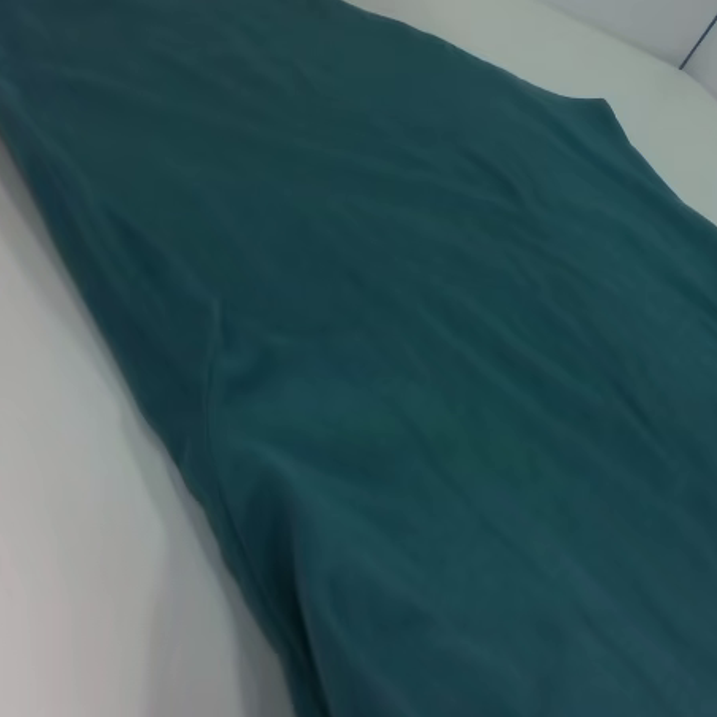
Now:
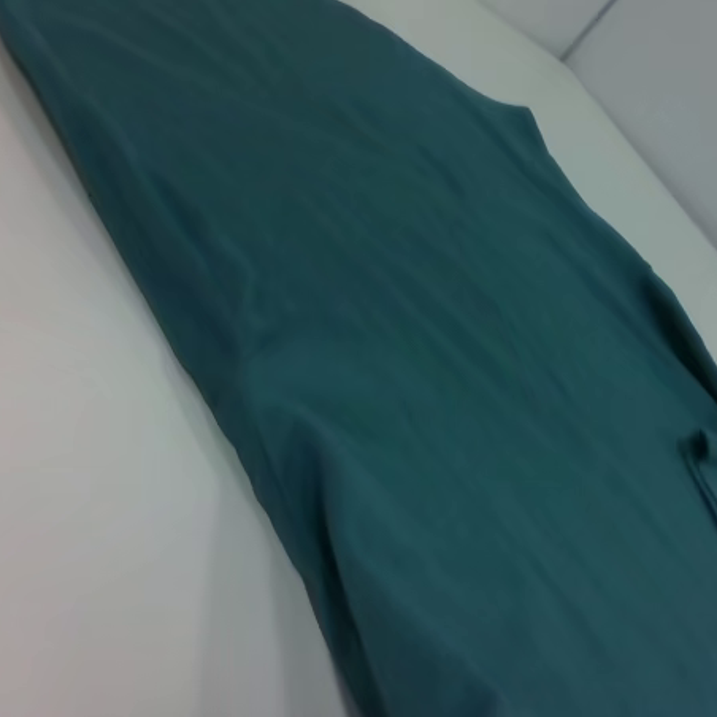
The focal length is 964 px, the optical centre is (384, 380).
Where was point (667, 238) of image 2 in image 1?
out of view
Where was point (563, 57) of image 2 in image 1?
[682, 65]
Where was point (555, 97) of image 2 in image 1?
[682, 115]
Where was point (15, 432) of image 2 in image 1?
[144, 713]
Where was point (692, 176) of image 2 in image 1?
out of view
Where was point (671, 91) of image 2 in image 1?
out of view
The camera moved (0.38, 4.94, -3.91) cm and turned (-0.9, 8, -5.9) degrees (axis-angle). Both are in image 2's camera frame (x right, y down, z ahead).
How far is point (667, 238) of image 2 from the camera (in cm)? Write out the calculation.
Match in image 1: out of view, so can't triangulate
Depth by eye ≈ 94.8 cm
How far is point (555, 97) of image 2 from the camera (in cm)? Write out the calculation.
Match in image 1: (682, 115)
Lens distortion: small
Without the rotation = (682, 115) rotated by (0.9, -8, 5.9) degrees = (566, 132)
Disparity in y = 132 − 97 = 35 px
Pixels from centre = 132 − 380 = -248 px
Depth = (focal length × move down − pixels from centre × move ahead) ÷ disparity = (964 × 4.94 − (-248) × (-3.91)) ÷ 35 = (4762.16 − 969.68) ÷ 35 = 3792.48 ÷ 35 = 108.4 cm
